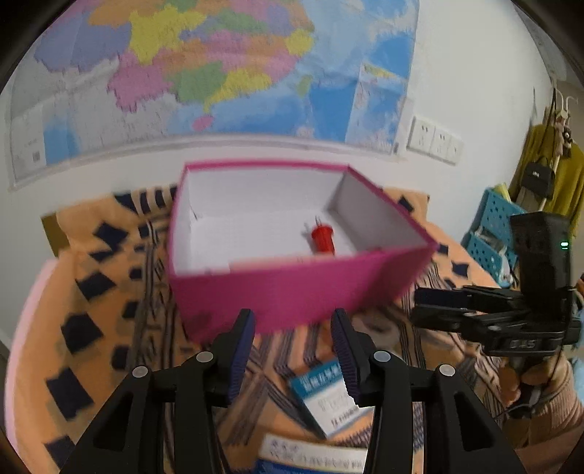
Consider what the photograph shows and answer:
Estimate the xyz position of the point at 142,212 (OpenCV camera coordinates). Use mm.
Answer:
(-261, -76, 323)

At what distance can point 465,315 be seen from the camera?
0.403ft

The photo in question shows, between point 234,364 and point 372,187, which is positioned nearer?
point 234,364

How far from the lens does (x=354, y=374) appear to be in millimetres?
72

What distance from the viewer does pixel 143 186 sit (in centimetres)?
33.1

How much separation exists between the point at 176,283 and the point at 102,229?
0.318 metres

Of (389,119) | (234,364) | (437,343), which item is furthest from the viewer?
(389,119)

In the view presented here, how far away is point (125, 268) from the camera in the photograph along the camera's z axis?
0.868ft

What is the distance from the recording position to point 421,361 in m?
0.222

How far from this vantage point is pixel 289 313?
0.704 feet

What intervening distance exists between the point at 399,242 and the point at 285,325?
201 mm

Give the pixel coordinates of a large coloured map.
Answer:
[204, 69]

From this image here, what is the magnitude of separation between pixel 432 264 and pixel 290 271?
0.343m

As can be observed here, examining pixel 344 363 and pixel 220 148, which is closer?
pixel 344 363

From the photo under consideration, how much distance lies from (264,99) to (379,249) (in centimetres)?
31.6

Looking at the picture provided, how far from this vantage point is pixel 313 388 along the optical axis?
17.5cm

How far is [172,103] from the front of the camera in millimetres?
263

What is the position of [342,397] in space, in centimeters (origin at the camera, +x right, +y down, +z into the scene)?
(4.4, 12.5, 17.0)
